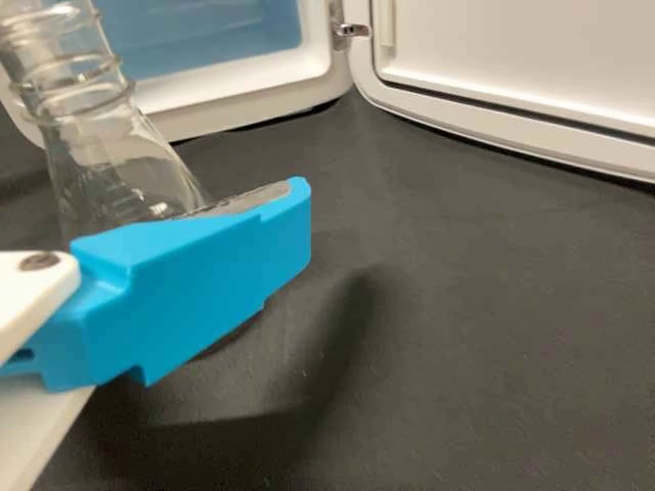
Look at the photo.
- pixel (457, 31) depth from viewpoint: 0.286 m
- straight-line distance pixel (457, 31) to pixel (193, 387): 0.260 m
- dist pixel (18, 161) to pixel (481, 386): 0.401 m
